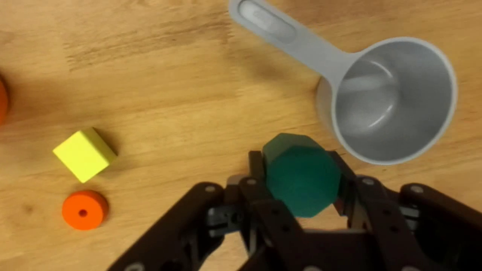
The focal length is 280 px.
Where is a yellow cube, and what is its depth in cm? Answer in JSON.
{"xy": [85, 155], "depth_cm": 21.4}
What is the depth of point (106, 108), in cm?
23.4
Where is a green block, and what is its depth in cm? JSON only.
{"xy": [301, 176], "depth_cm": 14.1}
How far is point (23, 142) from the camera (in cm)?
23.8
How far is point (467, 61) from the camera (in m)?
0.241
